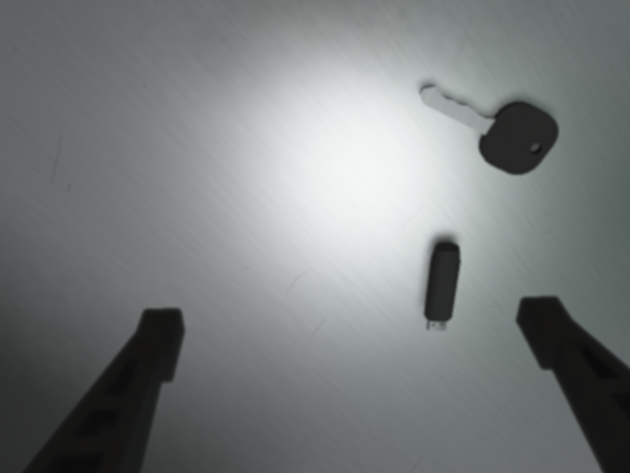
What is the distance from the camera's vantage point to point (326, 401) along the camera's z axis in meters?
0.26

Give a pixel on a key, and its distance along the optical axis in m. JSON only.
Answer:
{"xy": [502, 131], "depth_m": 0.191}

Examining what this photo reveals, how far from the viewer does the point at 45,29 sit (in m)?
0.17

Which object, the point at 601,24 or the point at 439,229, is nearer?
the point at 601,24

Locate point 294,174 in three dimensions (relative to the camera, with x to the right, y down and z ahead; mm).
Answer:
(-7, -22, 201)

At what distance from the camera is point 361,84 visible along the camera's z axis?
18.5 cm

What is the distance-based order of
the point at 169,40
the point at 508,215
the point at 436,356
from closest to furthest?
the point at 169,40, the point at 508,215, the point at 436,356

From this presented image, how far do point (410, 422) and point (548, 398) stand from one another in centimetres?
6.6

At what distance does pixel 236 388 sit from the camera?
0.841ft

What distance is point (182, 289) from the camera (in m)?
0.23

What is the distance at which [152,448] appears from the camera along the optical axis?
27.7 cm

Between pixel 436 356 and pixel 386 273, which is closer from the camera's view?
pixel 386 273

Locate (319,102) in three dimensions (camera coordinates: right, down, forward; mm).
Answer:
(2, -45, 188)

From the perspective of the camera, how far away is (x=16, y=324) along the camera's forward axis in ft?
0.77

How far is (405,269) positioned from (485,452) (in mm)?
124

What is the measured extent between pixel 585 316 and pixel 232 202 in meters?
0.16

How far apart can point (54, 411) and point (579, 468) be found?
0.27m

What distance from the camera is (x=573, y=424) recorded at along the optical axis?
27.4cm

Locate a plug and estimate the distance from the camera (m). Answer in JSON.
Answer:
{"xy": [442, 285], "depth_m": 0.218}
